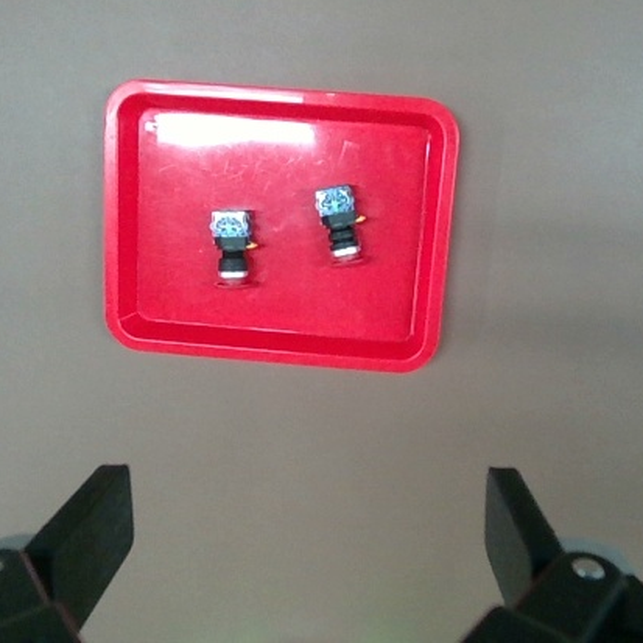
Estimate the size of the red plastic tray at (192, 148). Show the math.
Real size ≈ 33.4 cm
Edge pixels: (105, 211), (449, 238)
Apparent size = √((449 - 105)² + (238 - 211)²) = 345 px
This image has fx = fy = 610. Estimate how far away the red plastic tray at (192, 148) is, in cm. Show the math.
Distance from the camera = focal length × real size / apparent size = 610 × 33.4 / 345 = 59.1 cm
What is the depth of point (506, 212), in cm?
59.8
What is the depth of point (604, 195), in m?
0.592
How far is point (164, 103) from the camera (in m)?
0.579
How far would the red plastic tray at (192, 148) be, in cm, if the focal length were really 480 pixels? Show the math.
Distance from the camera = focal length × real size / apparent size = 480 × 33.4 / 345 = 46.5 cm
